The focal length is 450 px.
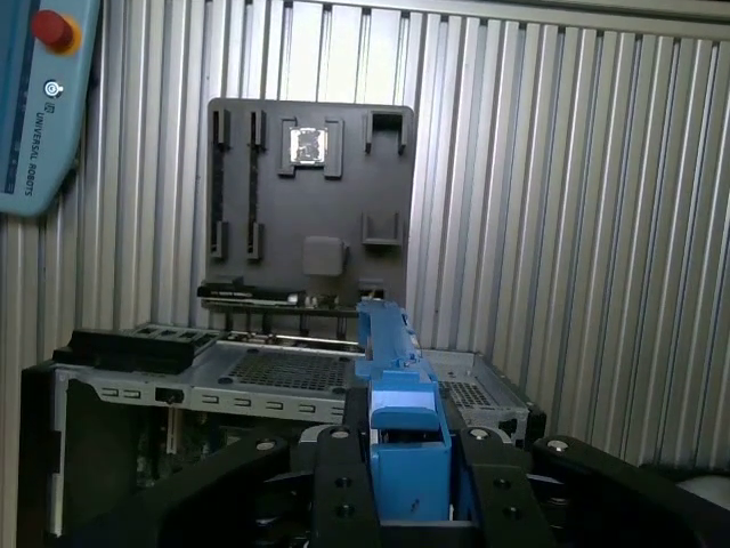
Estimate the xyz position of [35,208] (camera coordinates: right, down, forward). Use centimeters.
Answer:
(-32.1, -6.9, 43.3)

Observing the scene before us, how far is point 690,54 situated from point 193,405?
0.573 metres

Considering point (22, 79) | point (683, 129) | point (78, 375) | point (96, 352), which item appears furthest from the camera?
point (683, 129)

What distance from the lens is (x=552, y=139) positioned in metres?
0.464

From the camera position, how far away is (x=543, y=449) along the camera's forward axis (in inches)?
4.47

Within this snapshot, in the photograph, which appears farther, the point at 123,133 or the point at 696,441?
the point at 696,441

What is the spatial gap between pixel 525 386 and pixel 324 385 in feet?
0.840

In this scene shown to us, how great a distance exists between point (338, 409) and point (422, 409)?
18.5 cm

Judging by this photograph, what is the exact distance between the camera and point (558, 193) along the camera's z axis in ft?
1.532

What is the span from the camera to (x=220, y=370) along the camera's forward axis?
1.131 feet

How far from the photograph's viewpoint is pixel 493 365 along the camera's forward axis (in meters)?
0.436

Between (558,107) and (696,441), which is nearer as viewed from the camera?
(558,107)

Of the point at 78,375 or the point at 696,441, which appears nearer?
the point at 78,375

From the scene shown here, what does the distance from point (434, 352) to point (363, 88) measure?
0.279 m

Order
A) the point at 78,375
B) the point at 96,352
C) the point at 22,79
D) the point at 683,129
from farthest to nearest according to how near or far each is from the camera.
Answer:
the point at 683,129 → the point at 22,79 → the point at 96,352 → the point at 78,375

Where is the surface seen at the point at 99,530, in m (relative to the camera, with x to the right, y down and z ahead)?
(-0.047, 0.044, 0.078)

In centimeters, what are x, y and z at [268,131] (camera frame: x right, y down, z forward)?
(-9.7, -14.7, 44.8)

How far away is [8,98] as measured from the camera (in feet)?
1.396

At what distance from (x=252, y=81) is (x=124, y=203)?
0.182 metres

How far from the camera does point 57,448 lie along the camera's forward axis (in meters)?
0.312

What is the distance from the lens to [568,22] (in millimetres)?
452

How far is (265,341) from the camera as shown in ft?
1.423

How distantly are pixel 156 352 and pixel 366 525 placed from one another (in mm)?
299
